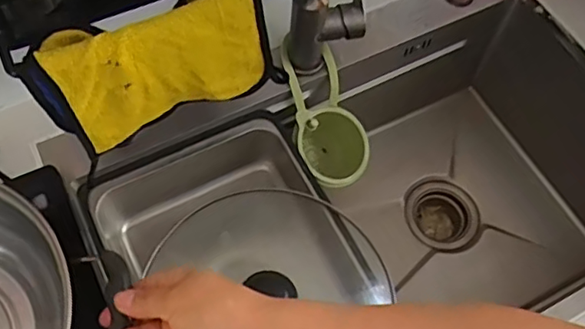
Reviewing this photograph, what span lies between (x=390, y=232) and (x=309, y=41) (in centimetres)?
36.4

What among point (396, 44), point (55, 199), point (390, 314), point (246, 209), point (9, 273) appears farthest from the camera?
point (396, 44)

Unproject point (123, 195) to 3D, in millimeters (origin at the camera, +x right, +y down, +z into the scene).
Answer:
(-205, 37, 684)

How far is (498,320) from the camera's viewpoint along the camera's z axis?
368mm

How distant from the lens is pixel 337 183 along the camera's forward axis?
72.2 cm

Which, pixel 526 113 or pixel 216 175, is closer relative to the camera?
pixel 216 175

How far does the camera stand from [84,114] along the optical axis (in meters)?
0.460

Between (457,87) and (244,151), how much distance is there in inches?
16.50

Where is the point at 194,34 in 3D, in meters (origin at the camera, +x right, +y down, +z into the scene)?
(-0.079, -0.104, 0.456)

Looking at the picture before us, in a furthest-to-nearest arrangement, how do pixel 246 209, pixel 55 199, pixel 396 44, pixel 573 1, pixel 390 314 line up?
pixel 573 1
pixel 396 44
pixel 246 209
pixel 55 199
pixel 390 314

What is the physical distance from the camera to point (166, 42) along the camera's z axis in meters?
0.449

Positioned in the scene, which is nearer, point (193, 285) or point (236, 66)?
point (193, 285)

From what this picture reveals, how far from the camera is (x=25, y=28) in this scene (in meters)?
0.461

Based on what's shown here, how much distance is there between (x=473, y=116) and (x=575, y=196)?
0.669ft

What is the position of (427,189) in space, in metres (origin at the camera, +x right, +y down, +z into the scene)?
(0.213, 0.040, 0.897)

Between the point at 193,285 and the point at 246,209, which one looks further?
the point at 246,209

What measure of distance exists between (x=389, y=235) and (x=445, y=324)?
1.740 ft

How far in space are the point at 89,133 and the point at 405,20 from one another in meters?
0.459

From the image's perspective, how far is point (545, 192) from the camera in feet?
2.870

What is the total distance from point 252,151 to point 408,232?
289mm

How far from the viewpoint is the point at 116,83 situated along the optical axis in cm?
45.2

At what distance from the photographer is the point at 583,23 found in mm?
992

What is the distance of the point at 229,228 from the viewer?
2.218 ft
